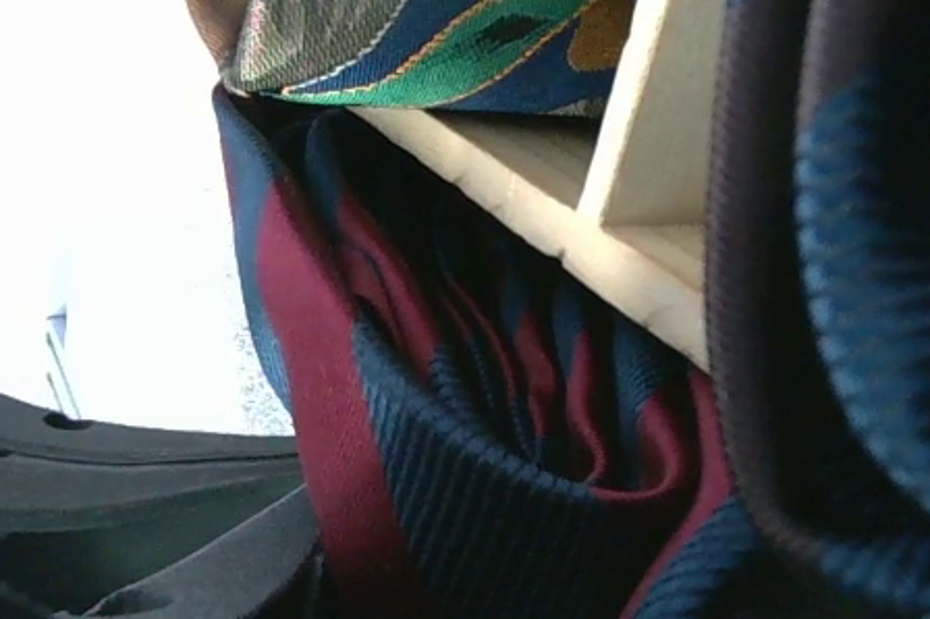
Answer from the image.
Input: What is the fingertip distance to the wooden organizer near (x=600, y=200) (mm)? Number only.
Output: 69
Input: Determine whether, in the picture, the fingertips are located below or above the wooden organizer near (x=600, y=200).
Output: below
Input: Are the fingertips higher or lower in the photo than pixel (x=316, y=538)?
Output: higher
